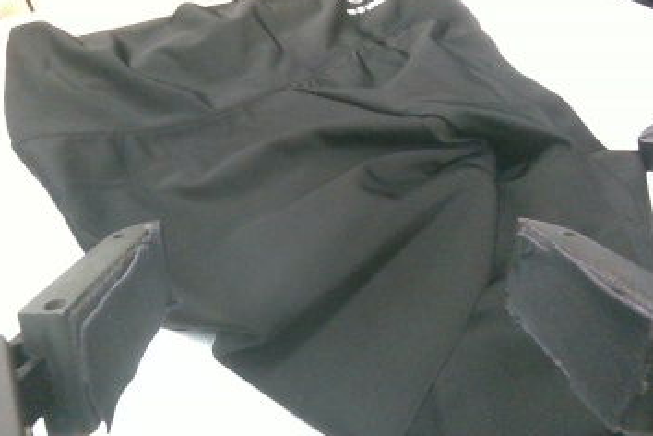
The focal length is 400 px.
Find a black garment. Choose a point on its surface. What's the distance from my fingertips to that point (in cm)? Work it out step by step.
Where the fingertips would meet: at (331, 241), depth ≈ 11.4 cm
Black garment: at (331, 137), depth ≈ 20.3 cm
Forward = object depth - fingertip depth = 20.3 - 11.4 = 8.9 cm
Right of the fingertips ≈ 0.8 cm
Down from the fingertips ≈ -4.6 cm
Straight-line distance = sqrt(forward^2 + right^2 + down^2) = sqrt(8.9^2 + 0.8^2 + (-4.6)^2) = 10.1 cm
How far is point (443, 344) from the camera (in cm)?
15.2
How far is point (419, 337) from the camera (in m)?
0.153
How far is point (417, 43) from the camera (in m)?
0.264
